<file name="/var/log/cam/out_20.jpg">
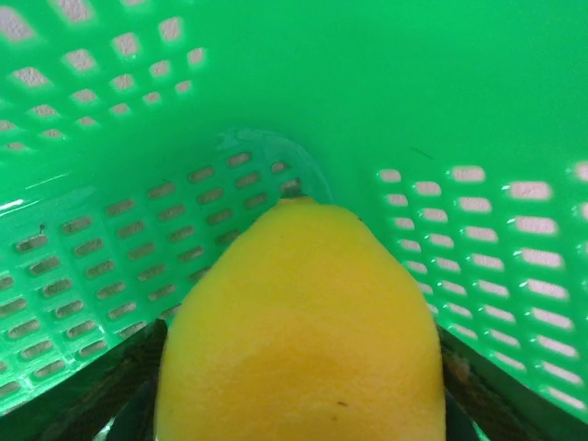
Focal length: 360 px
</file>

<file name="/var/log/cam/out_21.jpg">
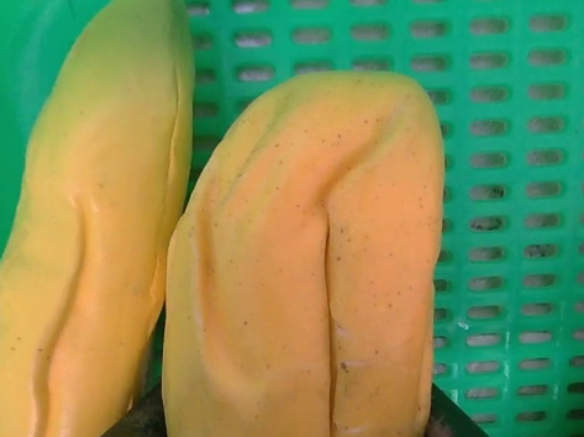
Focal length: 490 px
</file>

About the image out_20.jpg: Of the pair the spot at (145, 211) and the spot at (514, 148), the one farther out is the spot at (145, 211).
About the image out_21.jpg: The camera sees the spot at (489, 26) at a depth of 0.105 metres.
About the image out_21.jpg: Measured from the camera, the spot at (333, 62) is 0.108 metres away.
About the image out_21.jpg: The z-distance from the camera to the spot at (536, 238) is 0.113 metres.
